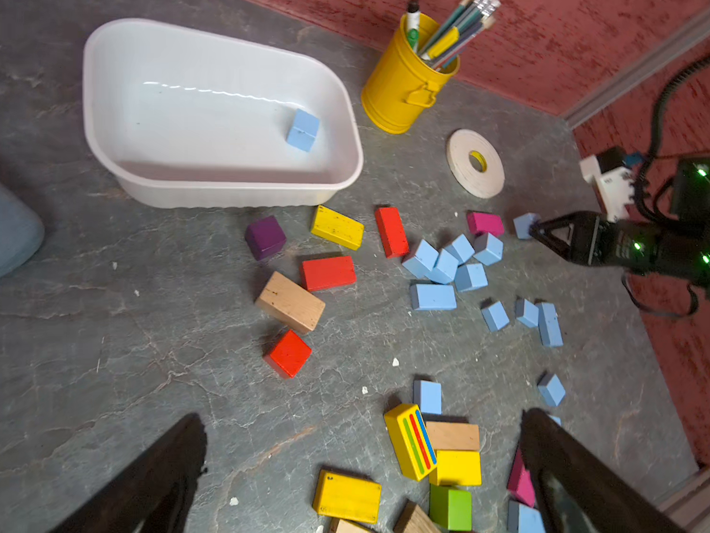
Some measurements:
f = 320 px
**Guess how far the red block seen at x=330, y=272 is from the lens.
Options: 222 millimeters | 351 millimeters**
351 millimeters

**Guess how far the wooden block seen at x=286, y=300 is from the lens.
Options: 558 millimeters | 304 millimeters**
304 millimeters

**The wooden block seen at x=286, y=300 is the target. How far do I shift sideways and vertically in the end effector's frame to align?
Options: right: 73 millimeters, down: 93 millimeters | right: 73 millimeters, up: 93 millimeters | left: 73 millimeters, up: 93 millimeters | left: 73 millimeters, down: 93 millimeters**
left: 73 millimeters, down: 93 millimeters

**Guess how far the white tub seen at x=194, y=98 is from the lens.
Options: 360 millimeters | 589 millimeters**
360 millimeters

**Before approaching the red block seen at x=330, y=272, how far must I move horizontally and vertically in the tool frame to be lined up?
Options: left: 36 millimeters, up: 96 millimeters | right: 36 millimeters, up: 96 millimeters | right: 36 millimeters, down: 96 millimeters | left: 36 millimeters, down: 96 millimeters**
left: 36 millimeters, down: 96 millimeters

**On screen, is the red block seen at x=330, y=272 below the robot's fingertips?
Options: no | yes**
no

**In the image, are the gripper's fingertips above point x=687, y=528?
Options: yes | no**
yes

